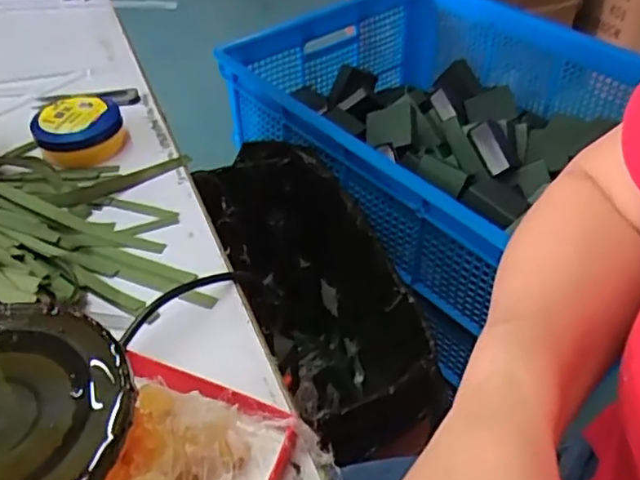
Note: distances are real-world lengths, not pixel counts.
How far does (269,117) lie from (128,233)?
681 mm

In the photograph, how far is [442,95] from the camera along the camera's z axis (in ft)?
4.431

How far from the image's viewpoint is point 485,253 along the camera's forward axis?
833 millimetres

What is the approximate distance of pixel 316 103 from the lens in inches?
54.72

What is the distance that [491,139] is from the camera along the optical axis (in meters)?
1.072

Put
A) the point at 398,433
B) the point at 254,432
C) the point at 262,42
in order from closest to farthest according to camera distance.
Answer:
1. the point at 254,432
2. the point at 398,433
3. the point at 262,42

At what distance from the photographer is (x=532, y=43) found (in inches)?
56.11

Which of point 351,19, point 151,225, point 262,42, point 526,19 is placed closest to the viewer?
point 151,225

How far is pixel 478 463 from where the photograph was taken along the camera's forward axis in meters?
0.215

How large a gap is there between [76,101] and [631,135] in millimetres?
419

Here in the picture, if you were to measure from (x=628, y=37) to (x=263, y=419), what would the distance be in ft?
6.096

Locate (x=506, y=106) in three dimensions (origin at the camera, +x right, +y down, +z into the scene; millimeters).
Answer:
(380, -272, 1279)

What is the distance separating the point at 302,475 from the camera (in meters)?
0.312

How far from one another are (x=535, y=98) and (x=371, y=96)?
0.337m

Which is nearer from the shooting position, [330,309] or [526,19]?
[330,309]

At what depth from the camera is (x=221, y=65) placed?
1154mm

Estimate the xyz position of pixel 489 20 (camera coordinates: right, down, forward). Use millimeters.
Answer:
(401, -520, 1487)

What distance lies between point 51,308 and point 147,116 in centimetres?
32.1

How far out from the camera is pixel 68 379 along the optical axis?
265 millimetres

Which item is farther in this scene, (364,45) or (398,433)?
(364,45)

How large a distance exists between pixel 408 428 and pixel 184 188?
0.429 meters

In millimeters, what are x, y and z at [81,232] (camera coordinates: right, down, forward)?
(-174, -6, 445)

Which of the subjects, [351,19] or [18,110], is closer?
[18,110]
